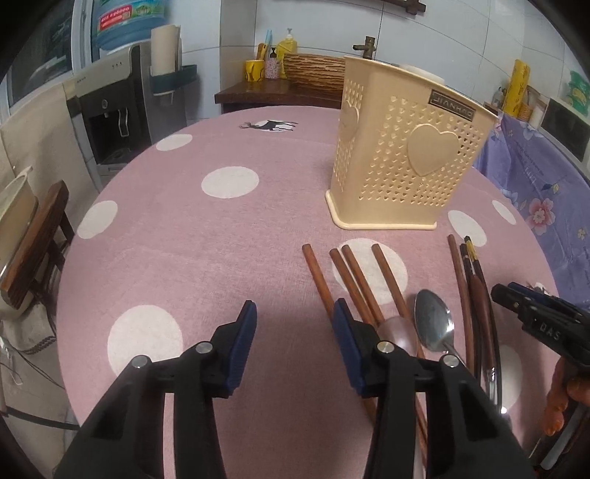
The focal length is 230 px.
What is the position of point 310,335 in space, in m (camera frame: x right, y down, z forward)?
(0.010, 0.061, 0.149)

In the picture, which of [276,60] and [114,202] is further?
[276,60]

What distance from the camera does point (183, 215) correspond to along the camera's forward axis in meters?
0.214

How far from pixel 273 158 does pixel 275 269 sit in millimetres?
185

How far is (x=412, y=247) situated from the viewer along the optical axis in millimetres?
211

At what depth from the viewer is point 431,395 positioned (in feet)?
0.182

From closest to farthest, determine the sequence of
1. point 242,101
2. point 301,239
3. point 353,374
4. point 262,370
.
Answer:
point 353,374 → point 262,370 → point 301,239 → point 242,101

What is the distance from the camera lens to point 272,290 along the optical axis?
0.170 m

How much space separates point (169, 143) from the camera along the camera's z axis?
13.02 inches

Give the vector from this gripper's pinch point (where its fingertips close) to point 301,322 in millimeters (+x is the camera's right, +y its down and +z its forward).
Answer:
(5, 18, 24)

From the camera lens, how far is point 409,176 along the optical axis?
0.568 ft

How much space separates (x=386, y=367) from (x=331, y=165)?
0.280 m

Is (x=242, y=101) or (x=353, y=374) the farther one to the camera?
(x=242, y=101)

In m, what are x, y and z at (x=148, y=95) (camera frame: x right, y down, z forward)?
(-0.452, -0.466, 0.464)

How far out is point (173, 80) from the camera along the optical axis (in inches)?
18.06

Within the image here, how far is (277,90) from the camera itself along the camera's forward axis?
0.641m

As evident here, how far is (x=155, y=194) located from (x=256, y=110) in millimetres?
347

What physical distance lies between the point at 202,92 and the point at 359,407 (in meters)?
0.963

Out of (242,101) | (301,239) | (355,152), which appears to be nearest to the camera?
(355,152)

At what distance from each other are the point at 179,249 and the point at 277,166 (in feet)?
0.548

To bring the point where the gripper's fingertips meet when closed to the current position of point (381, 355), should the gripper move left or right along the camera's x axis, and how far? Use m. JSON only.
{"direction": "right", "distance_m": 0.031}

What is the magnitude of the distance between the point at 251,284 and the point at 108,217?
20.8cm

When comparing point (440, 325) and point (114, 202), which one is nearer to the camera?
point (440, 325)

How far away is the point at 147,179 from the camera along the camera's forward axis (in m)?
0.257

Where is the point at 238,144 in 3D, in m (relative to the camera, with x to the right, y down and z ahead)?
(-0.090, -0.162, 0.324)

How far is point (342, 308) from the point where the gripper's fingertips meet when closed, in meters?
0.035

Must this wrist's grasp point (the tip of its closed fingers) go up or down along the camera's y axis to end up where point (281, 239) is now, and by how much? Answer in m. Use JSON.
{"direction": "up", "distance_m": 0.042}
